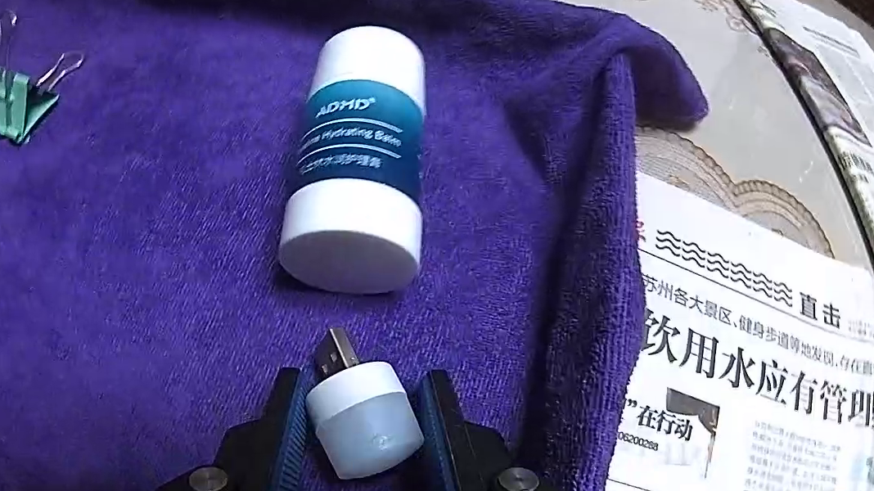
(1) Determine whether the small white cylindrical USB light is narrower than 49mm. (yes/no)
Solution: Yes.
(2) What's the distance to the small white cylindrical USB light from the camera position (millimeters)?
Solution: Approx. 105mm.
